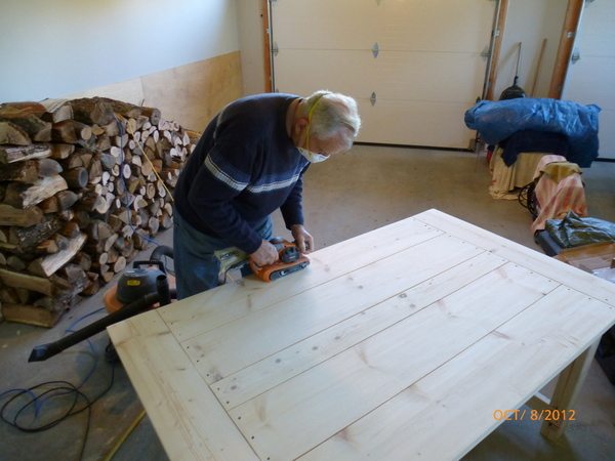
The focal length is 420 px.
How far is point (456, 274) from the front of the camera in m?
1.49

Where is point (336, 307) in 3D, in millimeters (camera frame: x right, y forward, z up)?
(92, 1320, -244)

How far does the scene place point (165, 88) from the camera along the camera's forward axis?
3.61 meters

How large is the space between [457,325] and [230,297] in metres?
0.71

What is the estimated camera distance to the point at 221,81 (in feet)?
15.5

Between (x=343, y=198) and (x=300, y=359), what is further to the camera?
(x=343, y=198)

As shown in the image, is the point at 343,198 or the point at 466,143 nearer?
the point at 343,198

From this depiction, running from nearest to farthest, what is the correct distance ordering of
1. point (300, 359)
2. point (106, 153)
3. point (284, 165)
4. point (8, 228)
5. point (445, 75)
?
point (300, 359)
point (284, 165)
point (8, 228)
point (106, 153)
point (445, 75)

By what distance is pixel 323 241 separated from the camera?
306 cm

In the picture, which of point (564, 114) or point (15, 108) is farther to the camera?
point (564, 114)

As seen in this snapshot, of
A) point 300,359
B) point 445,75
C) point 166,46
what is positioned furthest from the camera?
point 445,75

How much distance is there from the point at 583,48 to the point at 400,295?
14.4 ft

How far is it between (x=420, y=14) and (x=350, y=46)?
830mm

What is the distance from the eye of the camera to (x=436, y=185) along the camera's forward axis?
405cm

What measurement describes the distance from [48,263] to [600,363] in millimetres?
2758

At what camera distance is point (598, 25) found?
4.17m

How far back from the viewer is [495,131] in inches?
149

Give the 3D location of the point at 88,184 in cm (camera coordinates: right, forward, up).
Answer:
(-120, 229, 25)

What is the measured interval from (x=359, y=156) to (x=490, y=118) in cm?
153

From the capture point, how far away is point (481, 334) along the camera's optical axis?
3.94 feet

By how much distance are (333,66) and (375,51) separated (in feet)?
1.69

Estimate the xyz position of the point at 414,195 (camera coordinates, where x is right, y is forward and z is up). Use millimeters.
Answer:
(984, 3848, 325)

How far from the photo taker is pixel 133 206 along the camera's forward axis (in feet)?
8.96
